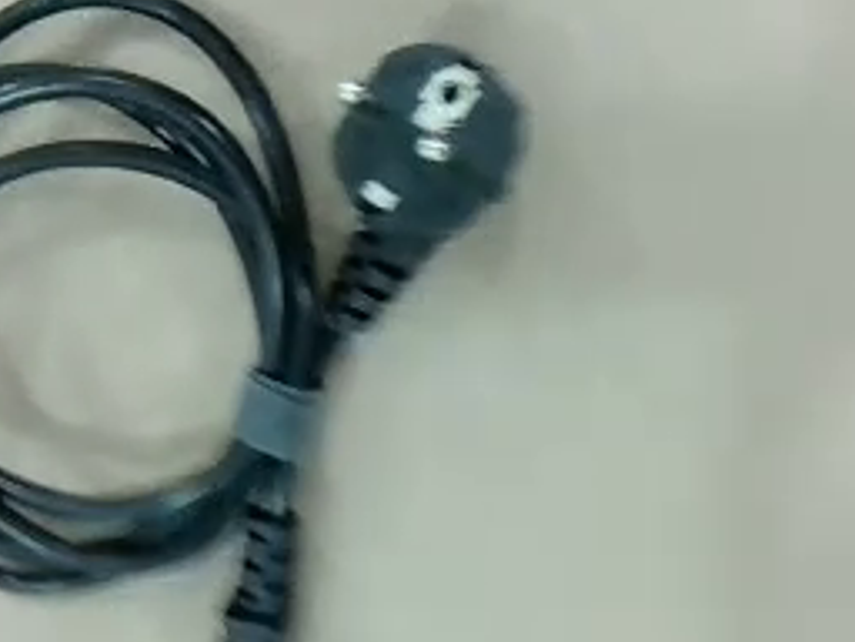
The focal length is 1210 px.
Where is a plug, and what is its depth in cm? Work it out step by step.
Location: (429, 138)
Endpoints: (352, 194), (504, 83)
Size in the image = √((504 - 352)² + (194 - 83)²) = 188 px
Real size ≈ 3.5 cm
Depth = focal length · real size / size in the image = 1210 · 3.5 / 188 = 22.5 cm
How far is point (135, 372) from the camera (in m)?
0.27
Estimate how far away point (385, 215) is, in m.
0.23
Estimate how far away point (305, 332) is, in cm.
24.9
